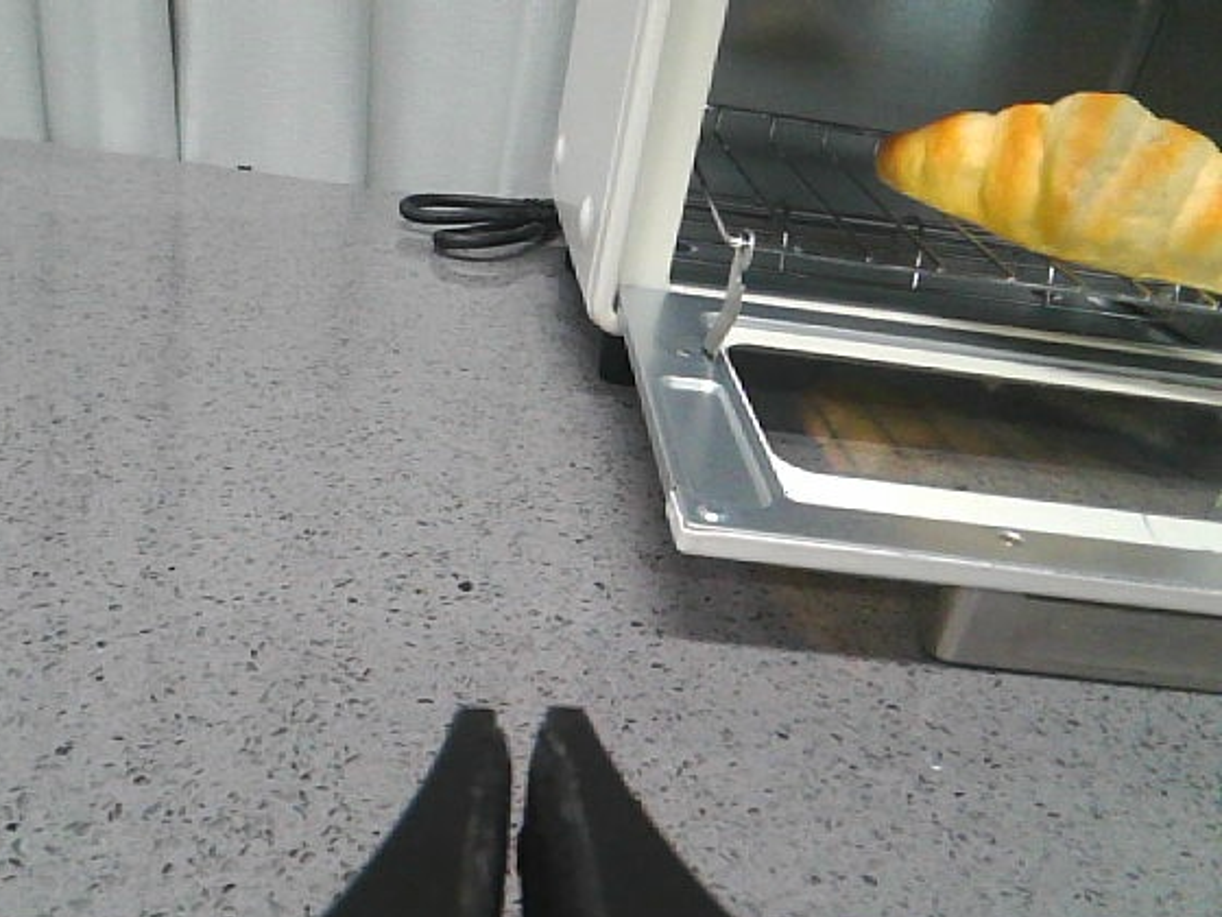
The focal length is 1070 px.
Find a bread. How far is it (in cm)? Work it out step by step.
Position in the image: (1098, 184)
Edge pixels: (1041, 252), (1081, 93)
Size in the image = sqrt((1081 - 1041)^2 + (252 - 93)^2) = 164 px
Physical size ≈ 5.4 cm
Distance = focal length * physical size / size in the image = 1070 * 5.4 / 164 = 35.2 cm
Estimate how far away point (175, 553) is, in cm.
27.0
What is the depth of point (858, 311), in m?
0.396
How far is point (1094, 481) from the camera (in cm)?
38.3
